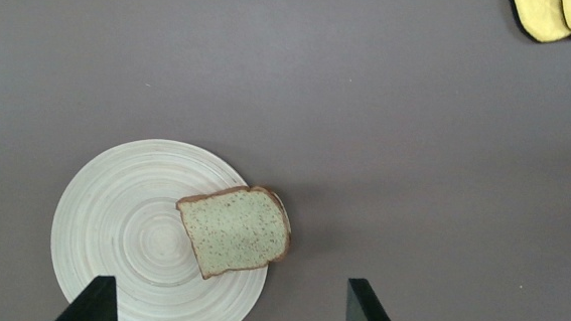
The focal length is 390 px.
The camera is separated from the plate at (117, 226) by 55.7 cm.
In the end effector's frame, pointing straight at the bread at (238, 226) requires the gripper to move down.
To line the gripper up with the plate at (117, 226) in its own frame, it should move 19.2 cm to the left and 9.9 cm down.
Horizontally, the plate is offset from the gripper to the left.
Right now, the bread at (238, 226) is 34.8 cm from the gripper tips.
